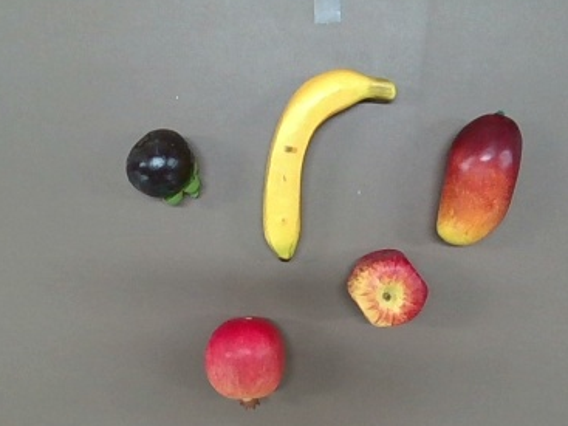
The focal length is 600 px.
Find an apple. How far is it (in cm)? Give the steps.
Location: (387, 285)
Edge pixels: (363, 255), (409, 319)
Span in pixels = √((409 - 363)² + (319 - 255)²) = 79 px
Actual span ≈ 7.1 cm
Depth = focal length × actual span / span in pixels = 600 × 7.1 / 79 = 53.9 cm
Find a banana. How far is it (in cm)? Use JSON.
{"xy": [336, 90], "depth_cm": 53.3}
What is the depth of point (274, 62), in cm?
56.0
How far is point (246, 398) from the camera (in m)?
0.566
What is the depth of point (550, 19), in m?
0.543
